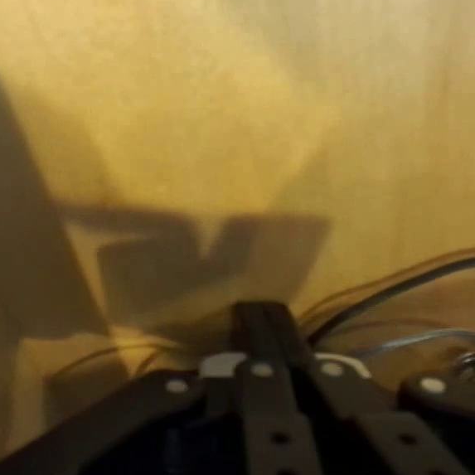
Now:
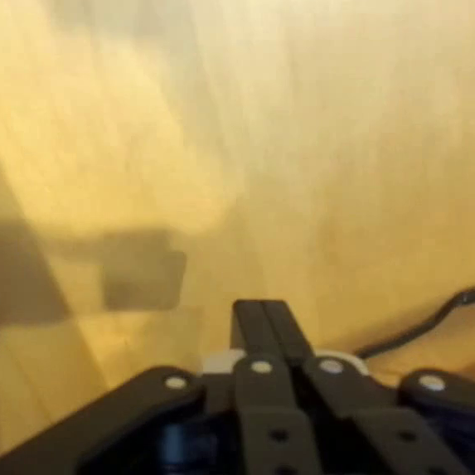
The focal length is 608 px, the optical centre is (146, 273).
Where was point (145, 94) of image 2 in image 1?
out of view
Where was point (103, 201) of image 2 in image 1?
[106, 65]
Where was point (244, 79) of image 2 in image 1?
out of view
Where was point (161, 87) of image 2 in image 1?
out of view
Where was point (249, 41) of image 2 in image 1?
out of view
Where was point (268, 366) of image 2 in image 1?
on the gripper
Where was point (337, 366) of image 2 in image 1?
on the gripper
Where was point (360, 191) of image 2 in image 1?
out of view
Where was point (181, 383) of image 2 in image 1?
on the gripper
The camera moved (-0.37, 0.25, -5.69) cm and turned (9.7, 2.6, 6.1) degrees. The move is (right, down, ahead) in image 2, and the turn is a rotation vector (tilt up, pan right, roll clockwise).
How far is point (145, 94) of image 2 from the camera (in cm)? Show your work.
In image 1: out of view, so can't triangulate
Depth ≈ 16.7 cm
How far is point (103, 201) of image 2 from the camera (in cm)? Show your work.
In image 1: (106, 65)
Lens distortion: small
Without the rotation = (106, 65) rotated by (-9.7, -2.6, -6.1) degrees = (65, 180)
Shift in x = 65 - 103 = -38 px
Pixels from centre = 65 - 146 = -81 px
Depth = (focal length · move right - pixels from centre · move ahead) / shift = (608 · (-0.37) - (-81) · (-5.69)) / (-38) = (-224.96 - 460.89) / (-38) = -685.85 / (-38) = 18.0 cm
